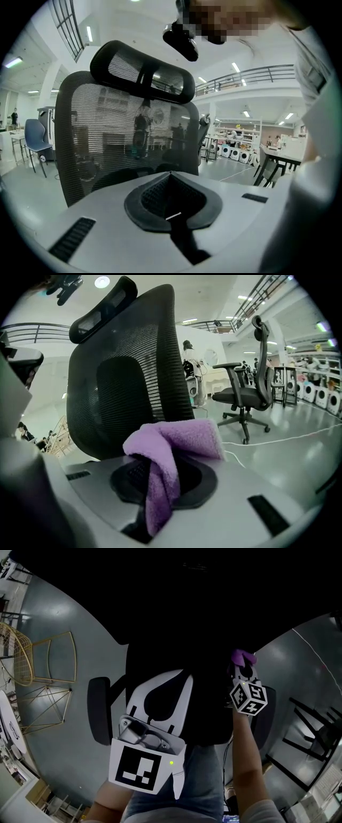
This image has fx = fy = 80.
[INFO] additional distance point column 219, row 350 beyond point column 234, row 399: 1.37 m
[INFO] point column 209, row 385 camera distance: 2.08 m
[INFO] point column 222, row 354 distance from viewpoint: 1.94 m
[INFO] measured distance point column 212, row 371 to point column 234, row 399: 1.88 m
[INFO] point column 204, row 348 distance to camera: 1.99 m
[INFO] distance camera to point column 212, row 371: 1.96 m
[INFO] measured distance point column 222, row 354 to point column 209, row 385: 1.20 m
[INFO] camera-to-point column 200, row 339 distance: 1.91 m
